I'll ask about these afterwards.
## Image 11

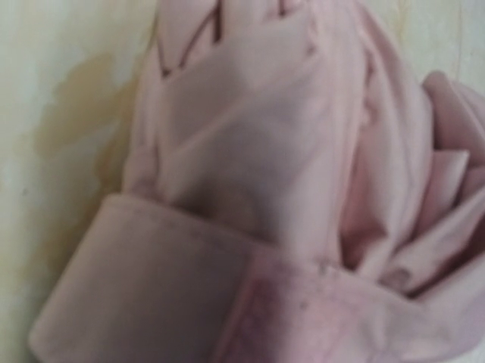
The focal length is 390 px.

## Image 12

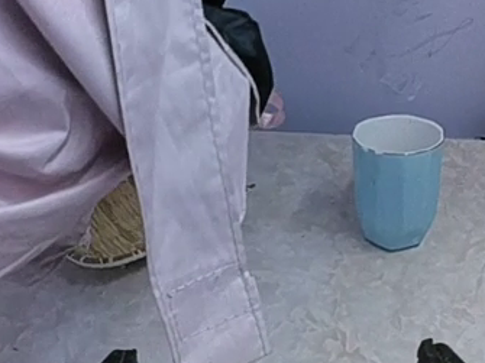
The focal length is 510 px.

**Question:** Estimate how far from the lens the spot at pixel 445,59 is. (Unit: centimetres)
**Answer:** 68.7

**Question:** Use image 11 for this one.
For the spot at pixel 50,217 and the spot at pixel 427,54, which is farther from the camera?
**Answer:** spot at pixel 427,54

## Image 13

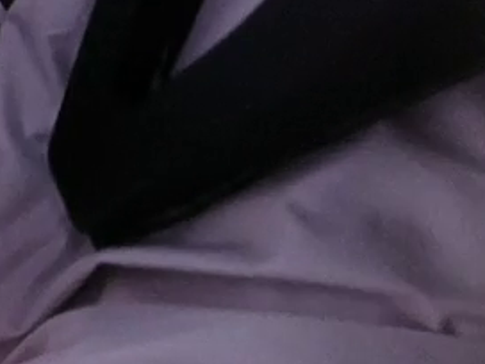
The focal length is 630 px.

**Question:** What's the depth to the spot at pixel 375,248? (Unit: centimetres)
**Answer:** 6.3

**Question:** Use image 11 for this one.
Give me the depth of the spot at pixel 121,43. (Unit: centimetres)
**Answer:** 8.8

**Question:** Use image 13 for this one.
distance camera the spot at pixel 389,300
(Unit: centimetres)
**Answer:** 6.3

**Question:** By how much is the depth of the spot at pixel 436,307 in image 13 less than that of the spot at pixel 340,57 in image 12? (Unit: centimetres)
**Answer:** 67.6

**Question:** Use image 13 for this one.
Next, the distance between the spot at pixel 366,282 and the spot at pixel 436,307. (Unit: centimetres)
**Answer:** 0.9

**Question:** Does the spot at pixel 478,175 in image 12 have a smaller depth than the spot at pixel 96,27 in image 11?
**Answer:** No

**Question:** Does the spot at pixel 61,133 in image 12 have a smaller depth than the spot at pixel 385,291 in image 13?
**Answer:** No

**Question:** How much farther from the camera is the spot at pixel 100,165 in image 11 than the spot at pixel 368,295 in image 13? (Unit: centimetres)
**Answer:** 2.7

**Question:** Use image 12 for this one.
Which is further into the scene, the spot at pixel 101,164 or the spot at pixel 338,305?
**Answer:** spot at pixel 338,305

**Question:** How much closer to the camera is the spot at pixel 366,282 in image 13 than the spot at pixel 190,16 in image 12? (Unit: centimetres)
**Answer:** 5.7

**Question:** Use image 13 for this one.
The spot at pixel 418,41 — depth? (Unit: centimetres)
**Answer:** 4.7

